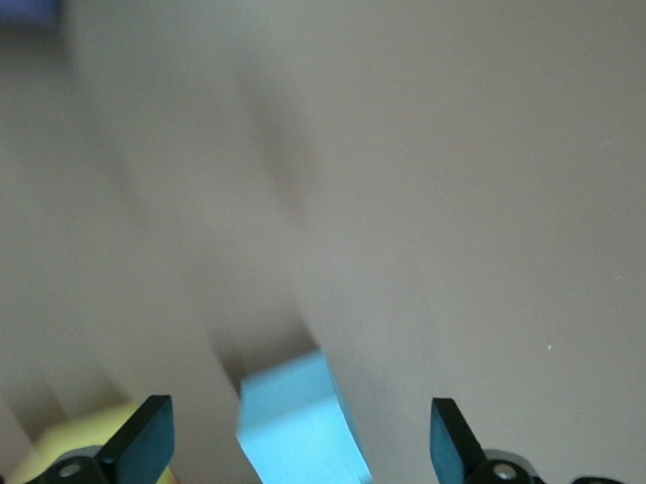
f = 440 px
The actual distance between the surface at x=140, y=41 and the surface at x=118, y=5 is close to 0.020 meters.
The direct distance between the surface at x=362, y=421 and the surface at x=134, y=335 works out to 0.170 meters.
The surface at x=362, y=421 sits 0.316 meters from the camera.
